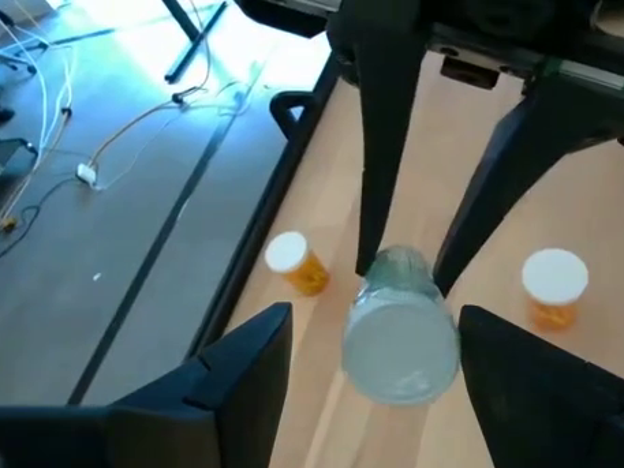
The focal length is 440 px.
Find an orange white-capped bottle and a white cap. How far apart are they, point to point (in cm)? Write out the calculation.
Orange white-capped bottle: at (288, 257), depth ≈ 43.5 cm
White cap: at (556, 270), depth ≈ 33.0 cm
Difference across the image ≈ 21.2 cm
Depth difference = 43.5 − 33.0 = 10.5 cm
Distance = √(difference across the image² + depth difference²) = √(21.2² + 10.5²) = 23.7 cm
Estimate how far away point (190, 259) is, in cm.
190.2
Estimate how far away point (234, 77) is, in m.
2.593
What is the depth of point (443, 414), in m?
0.371
